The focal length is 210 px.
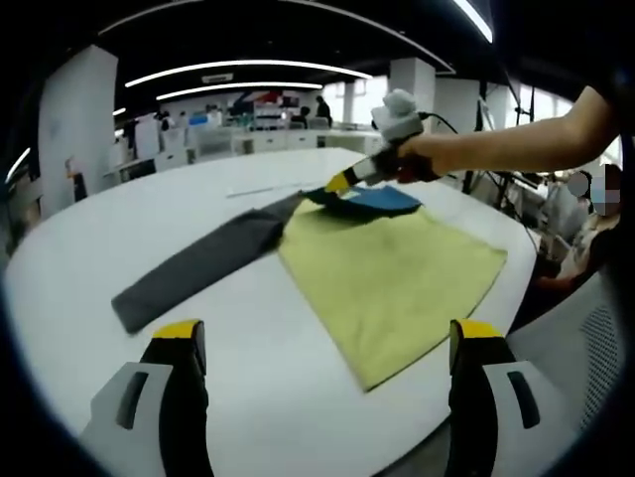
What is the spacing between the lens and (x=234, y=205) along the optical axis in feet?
1.458

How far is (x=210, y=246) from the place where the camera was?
11.82 inches

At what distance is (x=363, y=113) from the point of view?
5.156m

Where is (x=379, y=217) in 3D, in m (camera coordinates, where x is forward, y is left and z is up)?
(0.410, -0.106, 0.033)

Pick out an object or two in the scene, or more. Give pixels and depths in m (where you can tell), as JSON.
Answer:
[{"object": "grey sleeve", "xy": [199, 263], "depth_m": 0.264}, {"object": "seated person", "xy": [595, 214]}, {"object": "white table", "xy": [149, 214], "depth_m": 0.399}]

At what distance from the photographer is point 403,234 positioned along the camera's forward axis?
0.363 meters

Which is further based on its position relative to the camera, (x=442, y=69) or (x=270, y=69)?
(x=270, y=69)

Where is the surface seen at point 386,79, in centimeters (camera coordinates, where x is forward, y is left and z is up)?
(424.4, -157.3, 401.0)

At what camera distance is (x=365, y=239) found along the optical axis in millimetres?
338

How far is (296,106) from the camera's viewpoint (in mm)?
4763

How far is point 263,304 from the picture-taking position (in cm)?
21.9

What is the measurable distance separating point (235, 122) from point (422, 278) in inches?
243.93

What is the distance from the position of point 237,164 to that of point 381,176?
0.721 meters

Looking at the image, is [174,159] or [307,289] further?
[174,159]

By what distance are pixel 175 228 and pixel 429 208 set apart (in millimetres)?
582

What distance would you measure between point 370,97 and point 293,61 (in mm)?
2311

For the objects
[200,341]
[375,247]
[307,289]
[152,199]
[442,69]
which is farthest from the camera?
[442,69]

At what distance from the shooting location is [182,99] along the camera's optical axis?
4268 millimetres
